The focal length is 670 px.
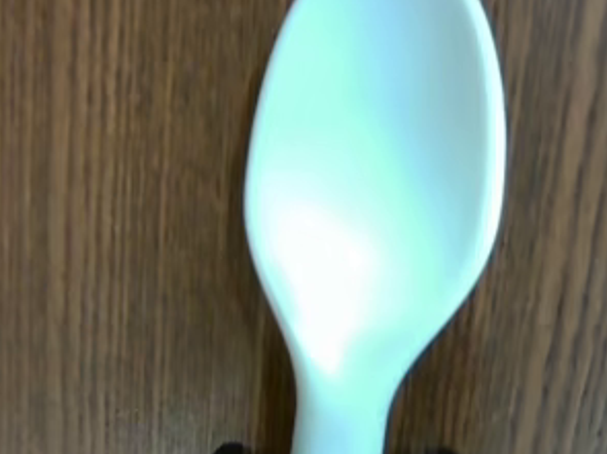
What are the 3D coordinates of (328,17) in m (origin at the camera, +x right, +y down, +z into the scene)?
(0.003, -0.027, 0.087)

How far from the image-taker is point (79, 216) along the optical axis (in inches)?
4.21

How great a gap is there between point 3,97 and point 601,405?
102mm

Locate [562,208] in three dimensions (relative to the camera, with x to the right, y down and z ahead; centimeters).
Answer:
(3.5, -0.2, 8.9)

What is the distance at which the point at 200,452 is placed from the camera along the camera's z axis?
10.6 centimetres

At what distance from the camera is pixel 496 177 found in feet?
0.279

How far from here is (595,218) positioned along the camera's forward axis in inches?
3.45

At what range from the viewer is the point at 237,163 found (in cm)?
9.9

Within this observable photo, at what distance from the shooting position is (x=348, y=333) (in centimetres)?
8.9

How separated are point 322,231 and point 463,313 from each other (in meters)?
0.024

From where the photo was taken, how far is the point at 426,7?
0.084m

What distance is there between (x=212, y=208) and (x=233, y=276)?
11 mm

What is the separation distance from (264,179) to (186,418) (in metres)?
0.042

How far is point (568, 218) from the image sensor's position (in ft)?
0.290

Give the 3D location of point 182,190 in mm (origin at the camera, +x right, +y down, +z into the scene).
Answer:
(-18, -6, 102)

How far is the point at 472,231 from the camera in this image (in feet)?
0.279
